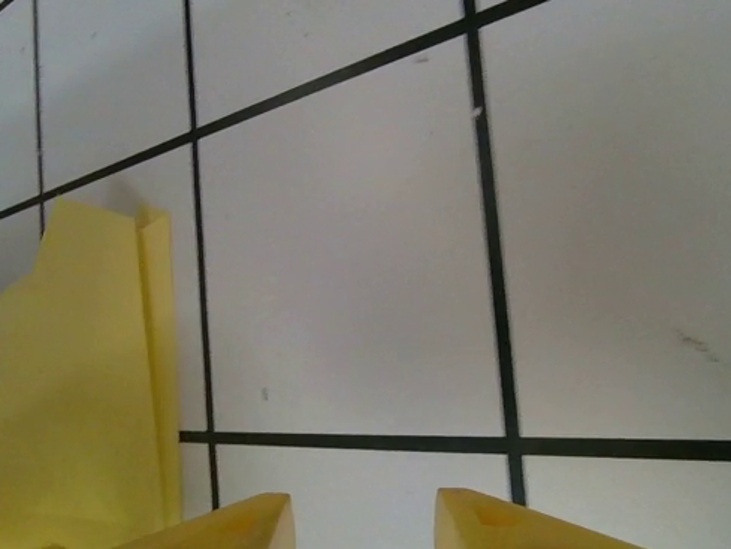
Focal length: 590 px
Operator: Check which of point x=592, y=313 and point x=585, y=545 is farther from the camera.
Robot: point x=592, y=313
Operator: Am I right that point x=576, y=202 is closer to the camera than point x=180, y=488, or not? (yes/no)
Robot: yes
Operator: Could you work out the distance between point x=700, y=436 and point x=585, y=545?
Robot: about 2.3 in
